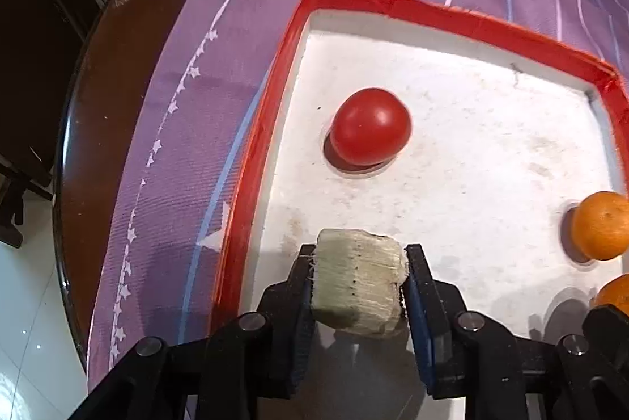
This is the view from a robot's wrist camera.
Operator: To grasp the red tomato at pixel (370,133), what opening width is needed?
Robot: The red tomato at pixel (370,133): about 3.4 centimetres.
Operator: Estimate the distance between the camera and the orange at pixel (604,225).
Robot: Roughly 13.0 centimetres from the viewpoint.
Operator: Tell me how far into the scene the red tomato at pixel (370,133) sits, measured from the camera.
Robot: About 13.5 centimetres from the camera.
